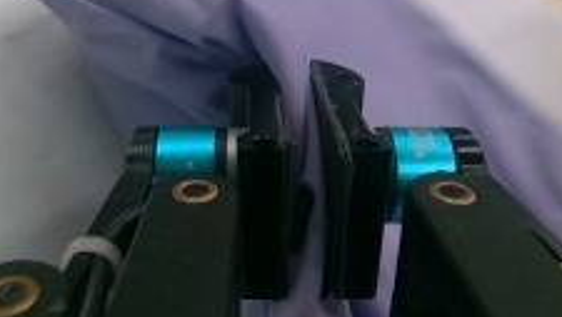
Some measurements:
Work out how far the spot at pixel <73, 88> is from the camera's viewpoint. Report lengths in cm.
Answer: Roughly 15 cm.
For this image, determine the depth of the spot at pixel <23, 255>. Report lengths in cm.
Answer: Looks like 12 cm.
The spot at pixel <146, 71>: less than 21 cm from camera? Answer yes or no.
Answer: Yes.
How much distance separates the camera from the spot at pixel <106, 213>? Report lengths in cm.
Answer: Roughly 8 cm from the viewpoint.
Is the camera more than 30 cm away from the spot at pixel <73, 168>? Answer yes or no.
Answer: No.
